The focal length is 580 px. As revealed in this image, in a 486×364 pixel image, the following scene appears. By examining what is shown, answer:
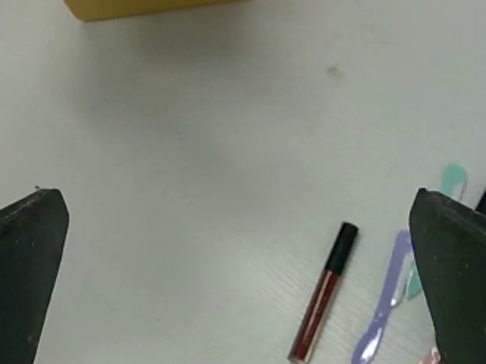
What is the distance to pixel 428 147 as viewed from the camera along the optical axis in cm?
44.3

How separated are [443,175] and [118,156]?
0.265 meters

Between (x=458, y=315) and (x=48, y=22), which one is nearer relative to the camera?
(x=458, y=315)

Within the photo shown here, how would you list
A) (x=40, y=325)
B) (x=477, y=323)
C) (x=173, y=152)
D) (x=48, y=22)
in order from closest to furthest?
(x=477, y=323) < (x=40, y=325) < (x=173, y=152) < (x=48, y=22)

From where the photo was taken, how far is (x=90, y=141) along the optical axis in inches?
20.20

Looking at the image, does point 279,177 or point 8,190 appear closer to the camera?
point 279,177

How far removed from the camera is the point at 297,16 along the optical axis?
52.2 centimetres

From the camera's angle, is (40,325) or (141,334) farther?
(141,334)

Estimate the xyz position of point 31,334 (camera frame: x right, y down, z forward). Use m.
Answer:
(-0.046, 0.033, 0.129)

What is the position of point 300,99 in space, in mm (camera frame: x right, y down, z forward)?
(48, -70, 485)

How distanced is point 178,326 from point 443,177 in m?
0.222

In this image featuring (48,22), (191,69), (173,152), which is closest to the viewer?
(173,152)

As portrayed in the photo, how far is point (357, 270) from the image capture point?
417 millimetres

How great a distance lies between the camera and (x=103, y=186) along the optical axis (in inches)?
19.28

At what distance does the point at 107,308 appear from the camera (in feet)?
1.460

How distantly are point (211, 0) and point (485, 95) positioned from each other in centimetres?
26.0

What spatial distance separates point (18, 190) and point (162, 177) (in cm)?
13.3

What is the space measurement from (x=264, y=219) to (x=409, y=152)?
0.121 metres

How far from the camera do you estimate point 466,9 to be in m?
0.487

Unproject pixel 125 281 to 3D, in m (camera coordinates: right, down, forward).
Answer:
(-0.090, 0.075, 0.451)

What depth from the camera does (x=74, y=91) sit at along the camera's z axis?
541mm

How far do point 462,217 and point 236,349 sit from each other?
0.318m

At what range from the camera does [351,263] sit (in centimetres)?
42.0
